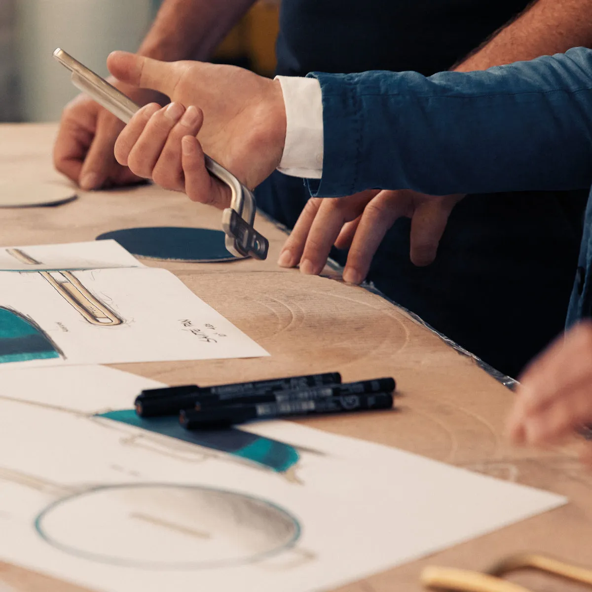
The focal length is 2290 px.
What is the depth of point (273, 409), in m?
1.669
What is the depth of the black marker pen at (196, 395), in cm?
167.3
